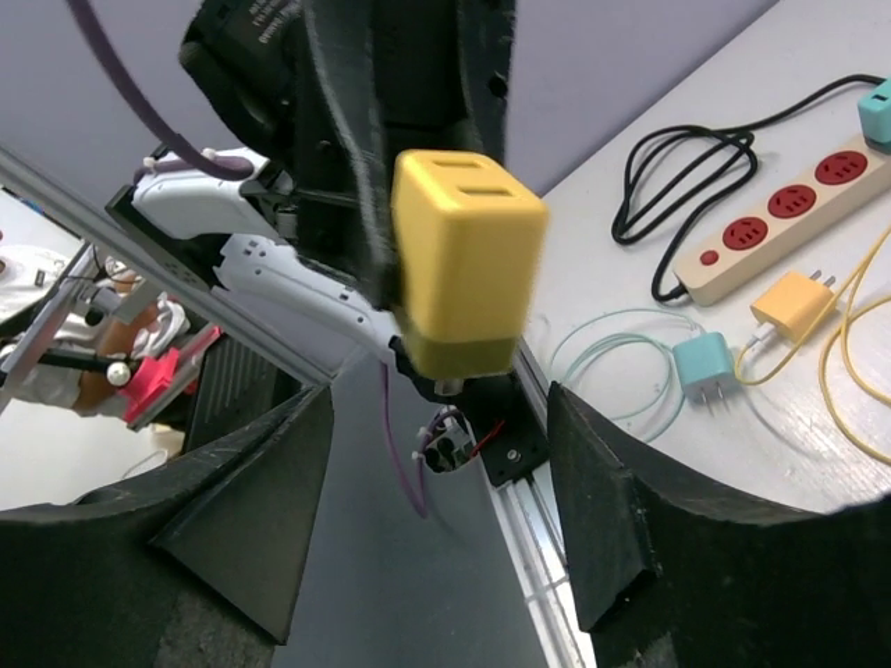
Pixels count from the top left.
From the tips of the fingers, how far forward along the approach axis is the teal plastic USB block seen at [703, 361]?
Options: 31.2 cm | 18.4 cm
18.4 cm
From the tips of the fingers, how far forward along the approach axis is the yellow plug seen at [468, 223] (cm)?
0.5 cm
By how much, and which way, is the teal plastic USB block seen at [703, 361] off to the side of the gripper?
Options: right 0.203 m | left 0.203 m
right 0.203 m
